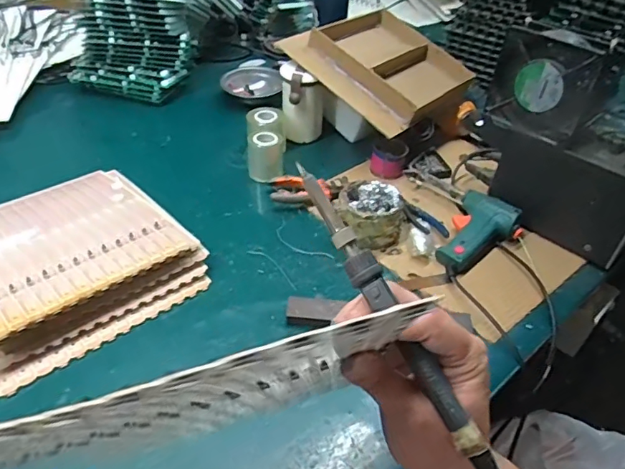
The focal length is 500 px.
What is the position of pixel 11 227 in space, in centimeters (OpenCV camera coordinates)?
(-39.1, -0.9, 64.1)

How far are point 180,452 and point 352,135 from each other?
0.62 m

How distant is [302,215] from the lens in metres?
0.73

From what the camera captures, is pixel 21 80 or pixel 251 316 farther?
pixel 21 80

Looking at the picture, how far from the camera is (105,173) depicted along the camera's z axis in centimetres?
77.8

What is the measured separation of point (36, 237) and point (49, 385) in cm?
20.6

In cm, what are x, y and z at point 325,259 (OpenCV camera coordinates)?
(1.8, 3.3, 66.2)

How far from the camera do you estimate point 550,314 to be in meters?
0.61

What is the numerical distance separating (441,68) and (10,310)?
0.77 meters

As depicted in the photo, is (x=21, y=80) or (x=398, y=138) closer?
(x=398, y=138)

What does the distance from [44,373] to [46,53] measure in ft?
2.56

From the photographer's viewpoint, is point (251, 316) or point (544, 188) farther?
point (544, 188)

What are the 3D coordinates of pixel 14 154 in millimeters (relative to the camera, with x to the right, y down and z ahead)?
(-483, -129, 804)

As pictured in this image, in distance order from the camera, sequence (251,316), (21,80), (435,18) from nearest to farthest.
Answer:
(251,316), (21,80), (435,18)

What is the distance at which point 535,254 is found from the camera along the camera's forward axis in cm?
68.5

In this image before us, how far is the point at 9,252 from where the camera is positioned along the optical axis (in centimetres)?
58.8

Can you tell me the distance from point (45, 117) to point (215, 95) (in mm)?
310

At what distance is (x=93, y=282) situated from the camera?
54.0 centimetres

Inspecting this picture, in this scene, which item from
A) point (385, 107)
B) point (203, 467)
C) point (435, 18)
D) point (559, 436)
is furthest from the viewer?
point (435, 18)

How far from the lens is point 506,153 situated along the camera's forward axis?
2.323 ft

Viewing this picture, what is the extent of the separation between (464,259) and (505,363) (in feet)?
0.47

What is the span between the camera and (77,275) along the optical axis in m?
0.55

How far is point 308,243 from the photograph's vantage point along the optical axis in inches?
26.87
